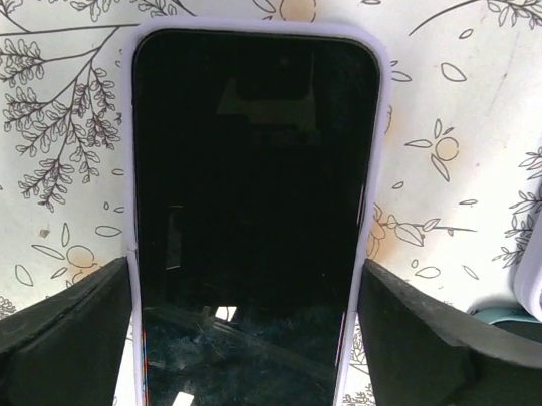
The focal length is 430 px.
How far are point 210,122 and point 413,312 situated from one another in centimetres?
7.3

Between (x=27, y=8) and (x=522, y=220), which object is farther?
(x=522, y=220)

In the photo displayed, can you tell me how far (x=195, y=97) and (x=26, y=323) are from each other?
0.071 metres

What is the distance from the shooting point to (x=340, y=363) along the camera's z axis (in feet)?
0.495

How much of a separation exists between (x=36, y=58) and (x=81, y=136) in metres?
0.026

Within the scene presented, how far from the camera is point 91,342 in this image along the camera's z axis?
0.099 metres

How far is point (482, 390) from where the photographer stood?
0.217 feet

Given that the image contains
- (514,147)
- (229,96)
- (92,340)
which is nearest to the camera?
(92,340)

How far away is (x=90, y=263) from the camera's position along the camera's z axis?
5.79 inches

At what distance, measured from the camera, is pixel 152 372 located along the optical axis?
0.489 ft

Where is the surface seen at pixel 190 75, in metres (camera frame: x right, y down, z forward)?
(-0.022, -0.035, 0.119)

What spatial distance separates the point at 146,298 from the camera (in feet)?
0.457

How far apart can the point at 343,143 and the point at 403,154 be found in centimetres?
2.6

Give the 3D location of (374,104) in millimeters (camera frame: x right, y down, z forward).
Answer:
(29, -28, 124)

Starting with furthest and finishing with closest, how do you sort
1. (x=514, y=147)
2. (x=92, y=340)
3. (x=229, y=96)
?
1. (x=514, y=147)
2. (x=229, y=96)
3. (x=92, y=340)

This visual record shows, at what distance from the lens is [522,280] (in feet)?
0.490

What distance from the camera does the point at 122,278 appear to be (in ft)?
0.409

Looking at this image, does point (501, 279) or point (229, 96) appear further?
point (501, 279)

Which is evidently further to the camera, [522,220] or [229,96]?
[522,220]

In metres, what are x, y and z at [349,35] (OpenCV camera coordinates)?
(0.022, -0.047, 0.123)

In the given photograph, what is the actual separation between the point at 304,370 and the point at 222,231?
2.35 inches

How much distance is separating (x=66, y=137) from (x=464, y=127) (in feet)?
0.411

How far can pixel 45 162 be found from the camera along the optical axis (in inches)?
5.34
